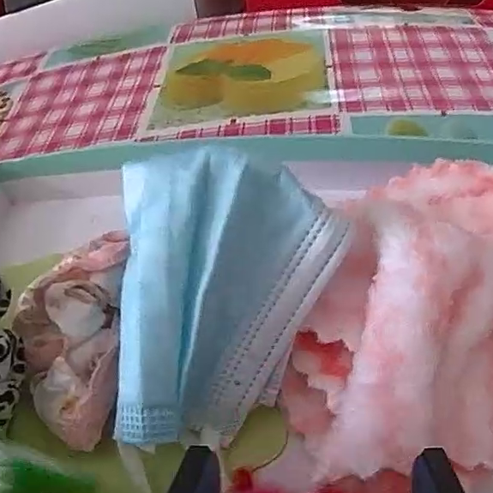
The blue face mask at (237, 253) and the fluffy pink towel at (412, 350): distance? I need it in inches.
~2.2 in
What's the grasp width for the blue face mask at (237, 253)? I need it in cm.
~5.8 cm
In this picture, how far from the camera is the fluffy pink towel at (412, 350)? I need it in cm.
~13.3 cm
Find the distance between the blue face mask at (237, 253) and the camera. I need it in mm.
~148 mm
